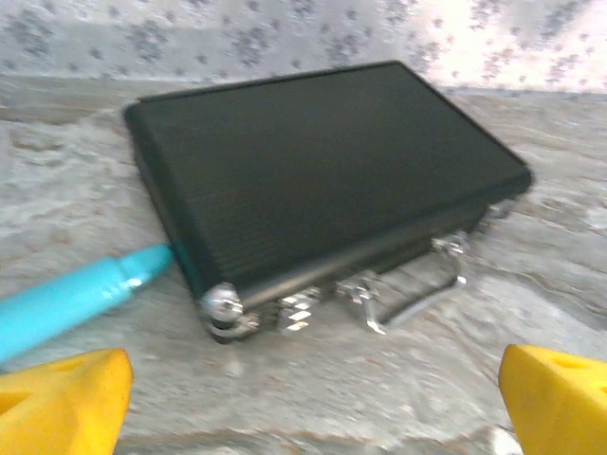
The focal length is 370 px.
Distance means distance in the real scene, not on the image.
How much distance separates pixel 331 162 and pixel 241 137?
7.1cm

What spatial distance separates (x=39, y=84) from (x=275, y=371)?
0.39m

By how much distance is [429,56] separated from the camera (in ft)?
1.63

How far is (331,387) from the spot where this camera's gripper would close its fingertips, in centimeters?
16.4

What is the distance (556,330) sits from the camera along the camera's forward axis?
0.971 feet

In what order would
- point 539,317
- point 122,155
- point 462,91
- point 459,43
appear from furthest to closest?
1. point 462,91
2. point 459,43
3. point 122,155
4. point 539,317

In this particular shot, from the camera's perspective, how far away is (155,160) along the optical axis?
10.12 inches

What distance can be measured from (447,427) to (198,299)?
6.97 inches

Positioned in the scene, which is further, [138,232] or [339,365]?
[138,232]

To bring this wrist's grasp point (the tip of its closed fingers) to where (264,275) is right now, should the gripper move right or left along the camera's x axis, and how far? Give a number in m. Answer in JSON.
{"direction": "left", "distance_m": 0.026}

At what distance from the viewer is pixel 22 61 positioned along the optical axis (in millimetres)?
408

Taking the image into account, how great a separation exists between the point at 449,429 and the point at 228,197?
0.21 meters

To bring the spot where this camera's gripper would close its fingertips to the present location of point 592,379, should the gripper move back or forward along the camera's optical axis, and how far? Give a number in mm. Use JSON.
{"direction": "back", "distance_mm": 22}

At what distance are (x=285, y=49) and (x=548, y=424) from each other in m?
0.47

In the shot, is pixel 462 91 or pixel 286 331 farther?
pixel 462 91

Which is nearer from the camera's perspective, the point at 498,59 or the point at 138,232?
the point at 138,232

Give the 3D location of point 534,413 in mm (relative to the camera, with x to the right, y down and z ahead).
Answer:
(50, 41, 81)

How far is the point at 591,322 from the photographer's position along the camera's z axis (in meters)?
0.31

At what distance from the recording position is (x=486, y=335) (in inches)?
11.16

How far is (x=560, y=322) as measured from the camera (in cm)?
30.1

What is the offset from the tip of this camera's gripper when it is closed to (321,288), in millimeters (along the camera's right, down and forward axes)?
(7, 3, 143)

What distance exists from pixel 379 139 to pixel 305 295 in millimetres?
154

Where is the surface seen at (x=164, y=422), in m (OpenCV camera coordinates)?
(-0.083, 0.113, 0.214)

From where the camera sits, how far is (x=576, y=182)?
0.43 metres

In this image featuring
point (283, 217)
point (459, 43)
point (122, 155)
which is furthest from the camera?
point (459, 43)

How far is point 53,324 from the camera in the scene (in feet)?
0.71

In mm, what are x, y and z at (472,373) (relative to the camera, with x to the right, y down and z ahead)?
(117, 103, 262)
